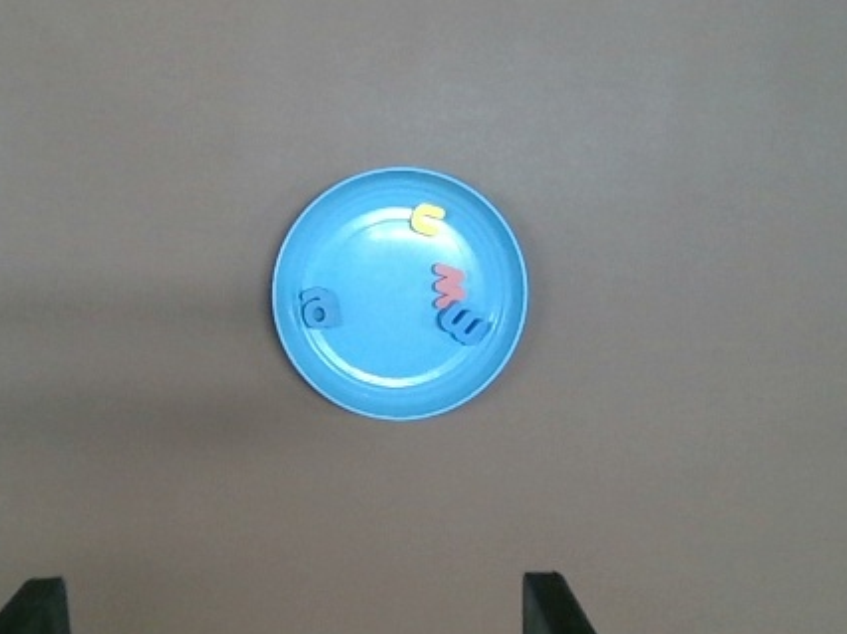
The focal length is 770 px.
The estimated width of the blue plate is 7.7 inches.
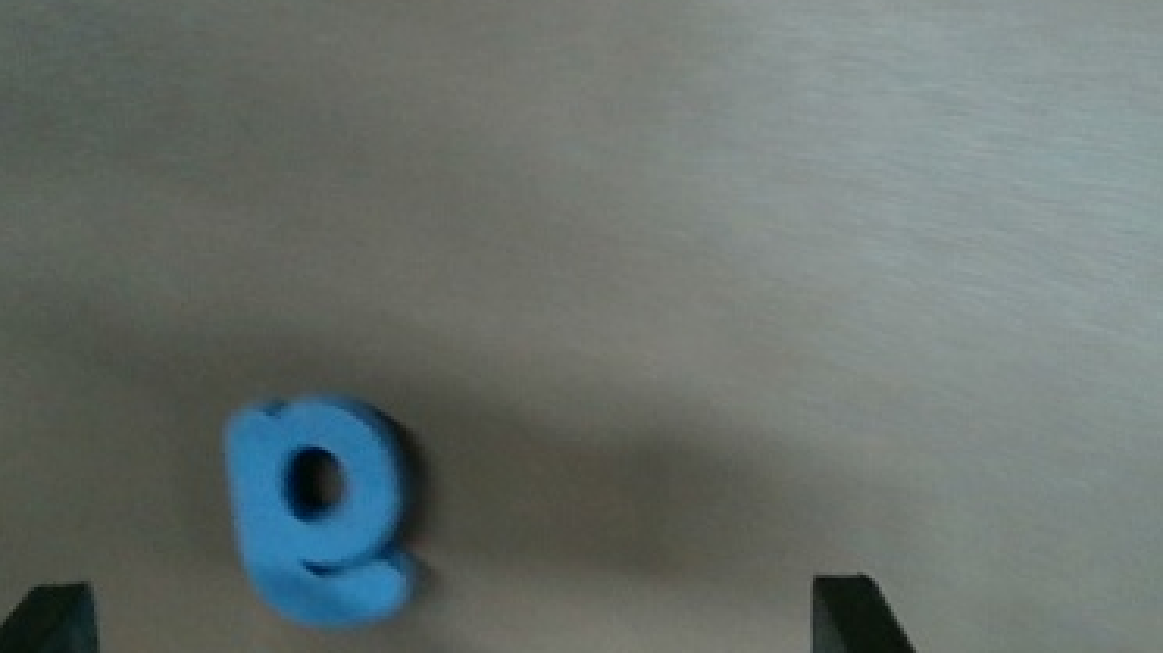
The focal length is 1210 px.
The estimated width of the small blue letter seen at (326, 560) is 1.0 inches.
